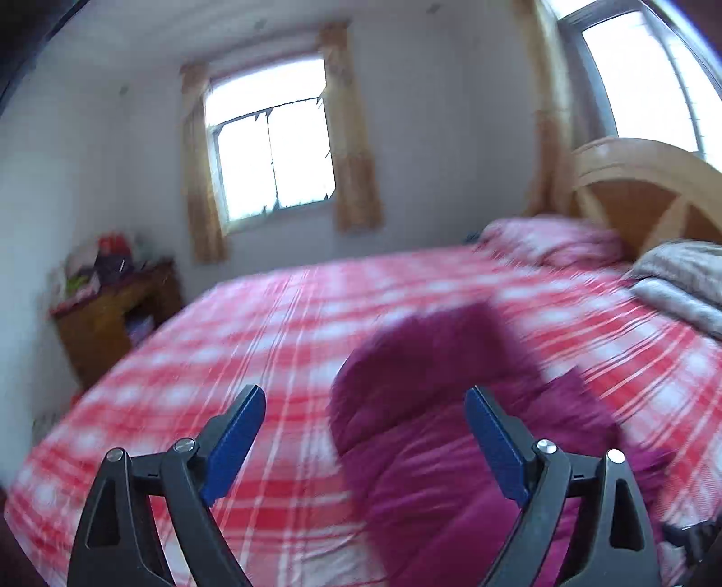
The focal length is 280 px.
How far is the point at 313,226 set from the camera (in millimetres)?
2042

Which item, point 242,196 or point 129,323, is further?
point 242,196

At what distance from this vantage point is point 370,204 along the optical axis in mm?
1924

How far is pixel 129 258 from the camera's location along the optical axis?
64.28 inches

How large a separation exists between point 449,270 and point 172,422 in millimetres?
955

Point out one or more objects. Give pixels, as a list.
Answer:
- curtained window (271, 154)

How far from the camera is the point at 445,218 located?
2.04m

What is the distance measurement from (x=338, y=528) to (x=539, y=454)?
0.740 feet

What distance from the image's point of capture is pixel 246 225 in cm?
201.3

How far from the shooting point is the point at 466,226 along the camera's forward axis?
2.06 m

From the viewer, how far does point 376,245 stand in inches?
82.65

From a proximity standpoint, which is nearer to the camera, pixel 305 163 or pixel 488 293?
pixel 488 293

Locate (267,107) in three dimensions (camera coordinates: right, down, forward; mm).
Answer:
(-795, -1684, 1746)

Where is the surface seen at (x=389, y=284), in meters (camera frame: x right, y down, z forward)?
(0.084, -0.088, 0.927)

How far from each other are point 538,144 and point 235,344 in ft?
5.21

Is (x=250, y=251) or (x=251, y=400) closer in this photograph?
(x=251, y=400)

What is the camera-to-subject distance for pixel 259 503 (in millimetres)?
229

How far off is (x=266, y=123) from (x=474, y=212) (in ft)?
6.12
